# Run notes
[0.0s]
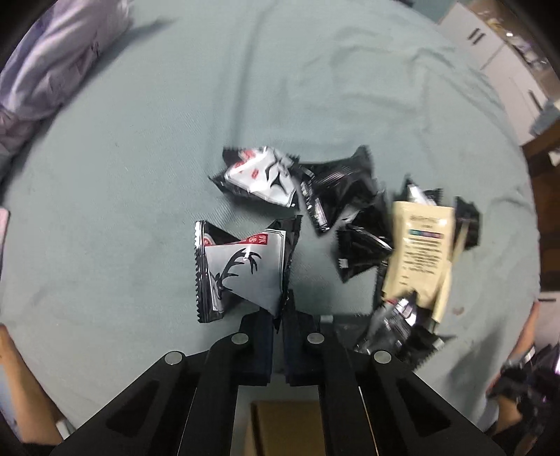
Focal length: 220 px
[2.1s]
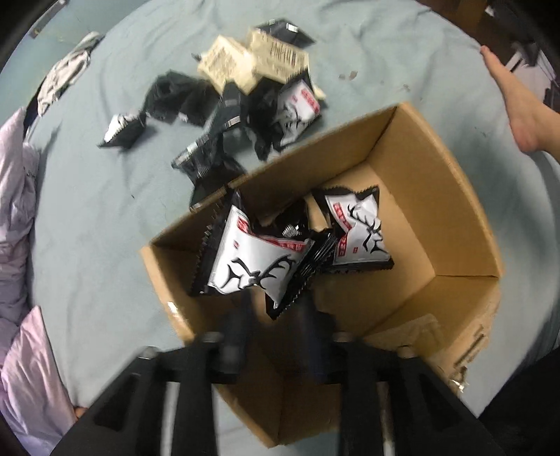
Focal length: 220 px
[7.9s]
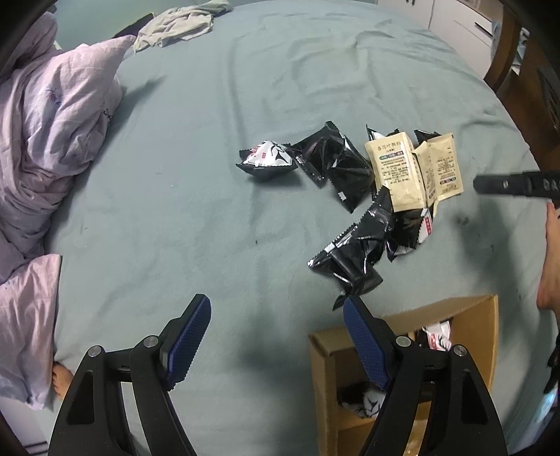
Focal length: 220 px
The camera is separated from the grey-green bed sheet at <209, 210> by 21.8 cm.
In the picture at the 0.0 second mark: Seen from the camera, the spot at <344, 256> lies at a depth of 14.9 cm.
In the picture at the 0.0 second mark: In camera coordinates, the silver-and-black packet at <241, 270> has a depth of 10.5 cm.
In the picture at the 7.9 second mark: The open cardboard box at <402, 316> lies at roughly 16.9 cm from the camera.
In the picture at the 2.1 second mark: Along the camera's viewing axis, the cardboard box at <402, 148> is 11.7 cm out.
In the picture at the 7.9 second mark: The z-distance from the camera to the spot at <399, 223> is 18.0 cm.
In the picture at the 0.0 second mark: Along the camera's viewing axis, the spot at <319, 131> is 16.9 cm out.
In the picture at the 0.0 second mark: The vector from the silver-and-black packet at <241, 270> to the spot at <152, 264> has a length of 8.5 cm.
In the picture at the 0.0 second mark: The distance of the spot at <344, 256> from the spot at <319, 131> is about 10.8 cm.
